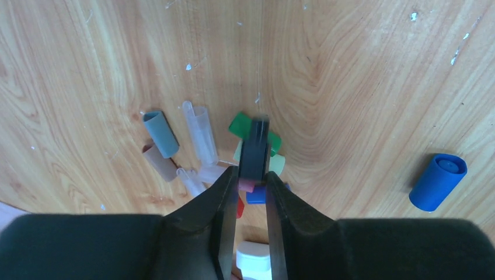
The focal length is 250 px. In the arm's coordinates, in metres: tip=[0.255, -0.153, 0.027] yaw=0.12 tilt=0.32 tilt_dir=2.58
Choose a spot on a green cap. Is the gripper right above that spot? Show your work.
Green cap: pixel (239, 128)
Spot straight below the gripper: (250, 173)
Gap right in the picture: about -0.009 m
Gap up in the picture: about 0.026 m
Picture right, in the arm's axes = (cos(yaw), sin(yaw)) = (cos(0.12), sin(0.12)) = (0.993, 0.120)
Picture up, in the arm's axes = (-sin(yaw), cos(yaw)) = (-0.120, 0.993)
Move = gap right * picture right + gap up * picture up = -0.009 * (0.993, 0.120) + 0.026 * (-0.120, 0.993) = (-0.012, 0.025) m
Target = tip + move = (0.255, -0.153) + (-0.012, 0.025) = (0.243, -0.128) m
Distance to move = sqrt((-0.012)^2 + 0.025^2) = 0.028 m
Lined up (within 0.02 m)? 0.028 >= 0.02, so no
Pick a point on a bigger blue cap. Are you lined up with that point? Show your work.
Bigger blue cap: pixel (446, 171)
Spot straight below the gripper: (250, 173)
Gap right in the picture: about 0.097 m
Gap up in the picture: about 0.022 m
Picture right, in the arm's axes = (cos(yaw), sin(yaw)) = (cos(0.12), sin(0.12)) = (0.993, 0.120)
Picture up, in the arm's axes = (-sin(yaw), cos(yaw)) = (-0.120, 0.993)
Move = gap right * picture right + gap up * picture up = 0.097 * (0.993, 0.120) + 0.022 * (-0.120, 0.993) = (0.094, 0.033) m
Target = tip + move = (0.255, -0.153) + (0.094, 0.033) = (0.349, -0.120) m
Distance to move = sqrt(0.094^2 + 0.033^2) = 0.100 m
Lined up (within 0.02 m)? 0.100 >= 0.02, so no
